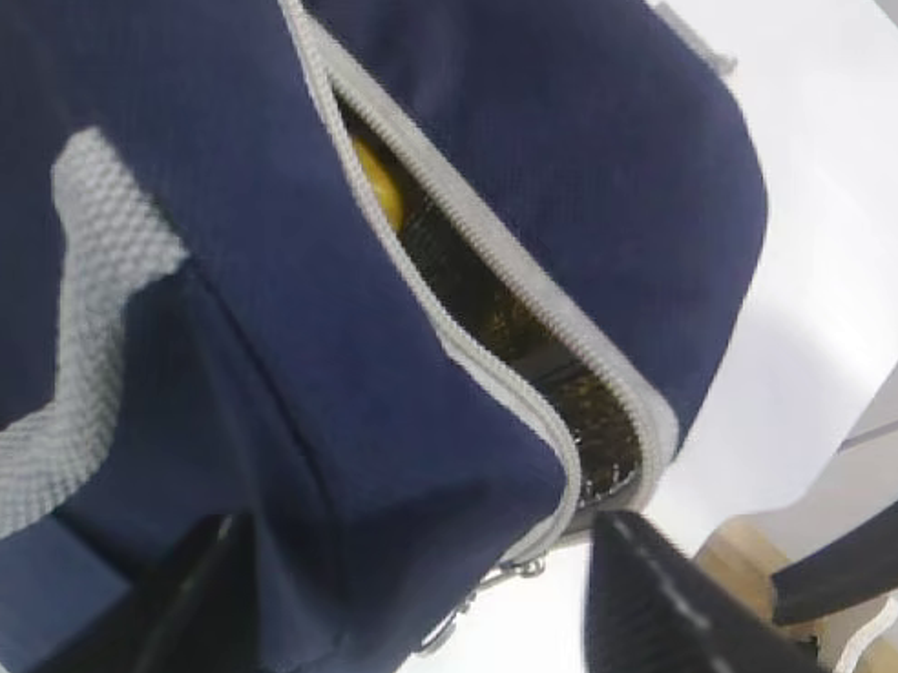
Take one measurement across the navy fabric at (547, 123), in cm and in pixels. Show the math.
Real size ~ 4.9 cm
Edges: (476, 187), (661, 24)
Size in pixels = sqrt((661 - 476)**2 + (187 - 24)**2) = 247 px
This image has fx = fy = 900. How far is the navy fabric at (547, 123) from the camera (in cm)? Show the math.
Distance = focal length * real size / size in pixels = 900 * 4.9 / 247 = 17.9 cm
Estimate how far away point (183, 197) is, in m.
0.10
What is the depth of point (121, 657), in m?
0.08
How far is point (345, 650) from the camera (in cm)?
13.9
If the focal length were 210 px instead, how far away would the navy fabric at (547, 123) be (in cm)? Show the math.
Distance = focal length * real size / size in pixels = 210 * 4.9 / 247 = 4.2 cm
